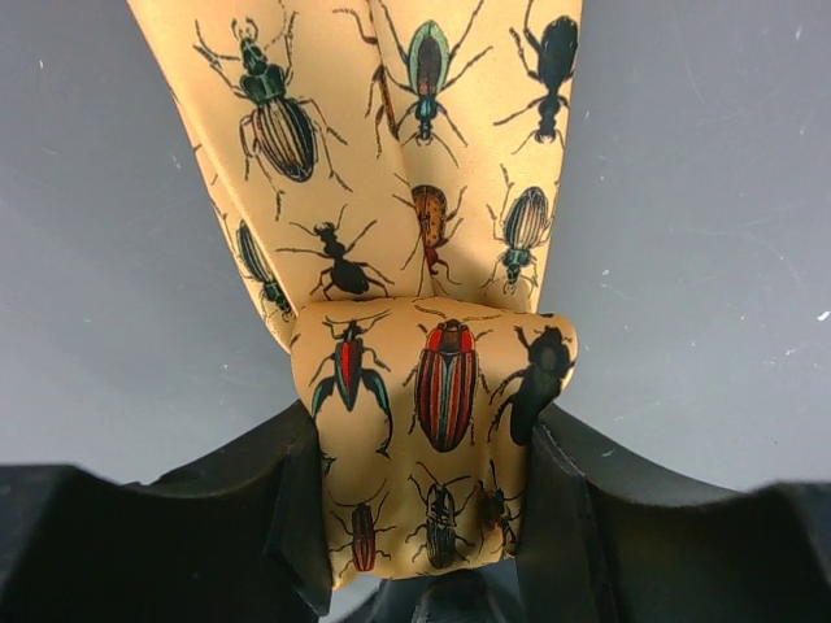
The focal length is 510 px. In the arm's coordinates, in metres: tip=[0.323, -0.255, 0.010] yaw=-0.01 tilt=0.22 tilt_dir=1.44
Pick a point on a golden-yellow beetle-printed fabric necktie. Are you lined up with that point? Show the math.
Golden-yellow beetle-printed fabric necktie: at (379, 139)
Spot straight below the gripper: (425, 377)
Gap right in the picture ≈ -0.009 m
Gap up in the picture ≈ 0.074 m
Picture right, in the arm's axes = (cos(yaw), sin(yaw)) = (cos(-0.01), sin(-0.01)) = (1.000, -0.010)
Picture up, in the arm's axes = (-sin(yaw), cos(yaw)) = (0.010, 1.000)
Move = gap right · picture right + gap up · picture up = -0.009 · (1.000, -0.010) + 0.074 · (0.010, 1.000) = (-0.008, 0.074) m
New position = tip + move = (0.323, -0.255) + (-0.008, 0.074) = (0.315, -0.181) m
Length of the move = √((-0.008)² + 0.074²) = 0.074 m
Lined up (within 0.02 m)? 0.074 ≥ 0.02, so no
